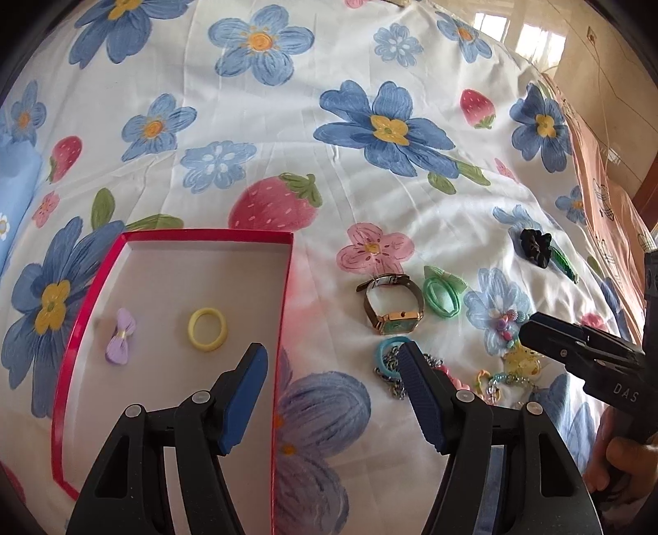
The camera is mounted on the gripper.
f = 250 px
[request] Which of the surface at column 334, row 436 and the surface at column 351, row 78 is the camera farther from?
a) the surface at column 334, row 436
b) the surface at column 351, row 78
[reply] b)
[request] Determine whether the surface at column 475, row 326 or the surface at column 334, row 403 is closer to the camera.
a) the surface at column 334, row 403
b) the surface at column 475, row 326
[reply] a)
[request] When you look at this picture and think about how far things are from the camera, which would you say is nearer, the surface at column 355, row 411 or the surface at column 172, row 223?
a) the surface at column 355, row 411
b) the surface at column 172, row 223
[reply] a)
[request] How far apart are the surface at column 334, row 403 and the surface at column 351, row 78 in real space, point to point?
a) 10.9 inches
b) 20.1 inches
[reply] b)
